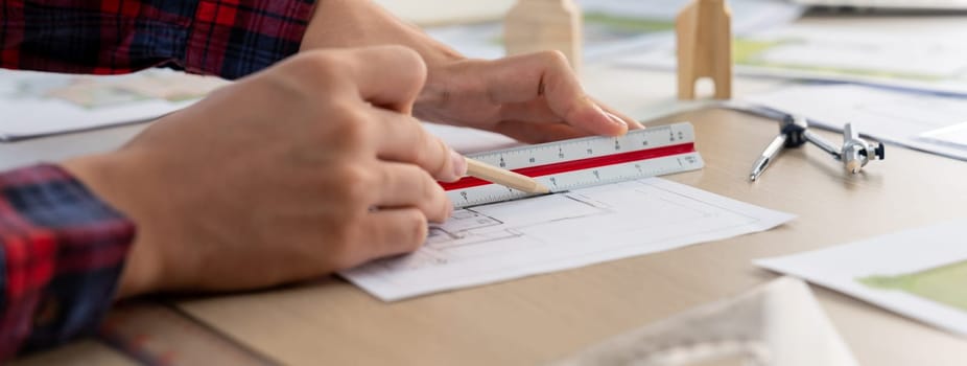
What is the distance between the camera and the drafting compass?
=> 67.3 cm
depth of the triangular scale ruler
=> 63.1 cm
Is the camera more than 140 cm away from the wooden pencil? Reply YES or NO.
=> NO
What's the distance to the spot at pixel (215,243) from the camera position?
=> 50.1 cm
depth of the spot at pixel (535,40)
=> 83.7 cm
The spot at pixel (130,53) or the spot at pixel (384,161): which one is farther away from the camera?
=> the spot at pixel (130,53)
